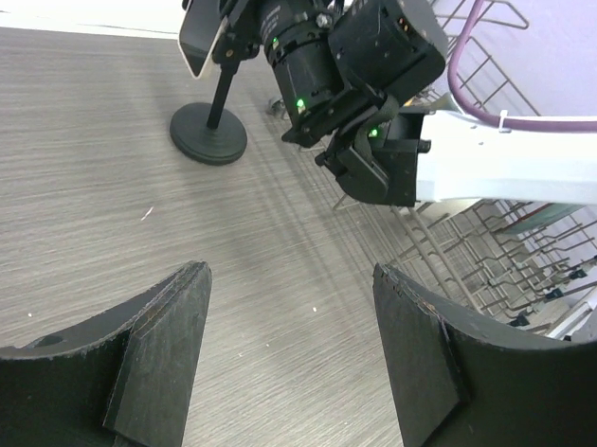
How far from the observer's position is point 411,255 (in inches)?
23.33

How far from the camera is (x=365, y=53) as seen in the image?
23.6cm

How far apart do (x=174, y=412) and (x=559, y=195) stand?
0.921ft

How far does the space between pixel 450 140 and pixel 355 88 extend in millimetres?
82

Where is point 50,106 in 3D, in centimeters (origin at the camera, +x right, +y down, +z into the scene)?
(-31.6, -14.9, 47.0)

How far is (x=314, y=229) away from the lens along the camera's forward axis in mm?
543

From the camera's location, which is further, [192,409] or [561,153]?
[192,409]

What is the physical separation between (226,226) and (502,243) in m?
0.507

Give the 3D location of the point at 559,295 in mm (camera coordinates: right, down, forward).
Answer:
(366, 100, 514)

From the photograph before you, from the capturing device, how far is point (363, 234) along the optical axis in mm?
577

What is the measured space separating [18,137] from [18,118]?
30 millimetres

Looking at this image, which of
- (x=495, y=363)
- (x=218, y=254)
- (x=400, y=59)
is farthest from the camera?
(x=218, y=254)

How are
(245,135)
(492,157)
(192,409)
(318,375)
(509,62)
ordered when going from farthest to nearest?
(509,62)
(245,135)
(318,375)
(192,409)
(492,157)

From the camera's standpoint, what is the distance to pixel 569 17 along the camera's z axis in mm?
661

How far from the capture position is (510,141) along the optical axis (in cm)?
26.0

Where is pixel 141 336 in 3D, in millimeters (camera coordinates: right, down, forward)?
(-35, 25, 82)

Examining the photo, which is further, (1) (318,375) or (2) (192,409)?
(1) (318,375)

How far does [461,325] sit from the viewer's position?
0.084 m

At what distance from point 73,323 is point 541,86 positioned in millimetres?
857

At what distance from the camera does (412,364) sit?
10.4 cm

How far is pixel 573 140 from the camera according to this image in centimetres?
24.5

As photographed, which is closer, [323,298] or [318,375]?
[318,375]

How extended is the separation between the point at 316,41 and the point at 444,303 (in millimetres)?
234
